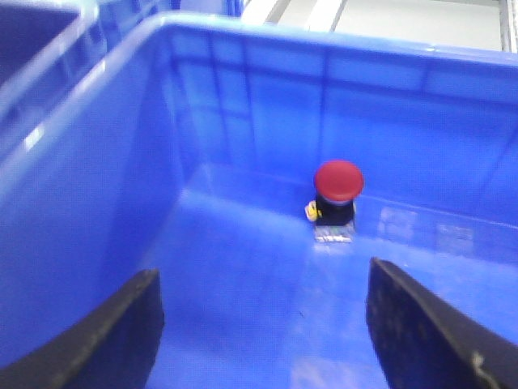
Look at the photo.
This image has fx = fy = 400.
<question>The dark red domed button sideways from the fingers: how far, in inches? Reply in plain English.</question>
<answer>Measured sideways from the fingers, the position of the dark red domed button is 2.4 in to the right.</answer>
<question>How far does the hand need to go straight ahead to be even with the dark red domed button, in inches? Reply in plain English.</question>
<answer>The remaining forward travel before the fingers are even with the dark red domed button is 7.7 in.</answer>
